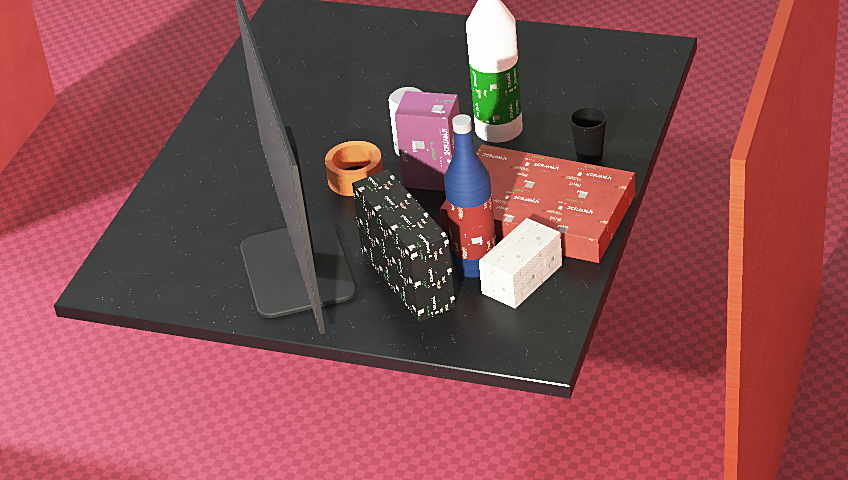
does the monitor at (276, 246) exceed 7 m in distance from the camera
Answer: No
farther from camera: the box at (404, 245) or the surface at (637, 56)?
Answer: The surface at (637, 56)
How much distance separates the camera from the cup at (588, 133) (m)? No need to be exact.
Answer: 3.3 m
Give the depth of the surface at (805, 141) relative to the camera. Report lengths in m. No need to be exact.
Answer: 3.2 m
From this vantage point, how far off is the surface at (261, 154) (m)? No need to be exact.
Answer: 3.4 m
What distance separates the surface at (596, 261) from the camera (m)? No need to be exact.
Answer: 3.1 m
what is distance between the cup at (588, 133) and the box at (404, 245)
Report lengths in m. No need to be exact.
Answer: 0.5 m
